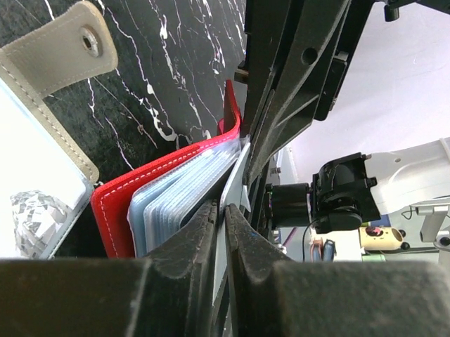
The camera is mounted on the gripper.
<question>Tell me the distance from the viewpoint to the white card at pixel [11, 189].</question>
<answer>9.9 cm</answer>
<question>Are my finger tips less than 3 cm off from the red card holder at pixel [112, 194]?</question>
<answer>No</answer>
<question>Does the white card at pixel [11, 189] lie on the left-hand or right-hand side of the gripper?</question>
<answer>Left</answer>
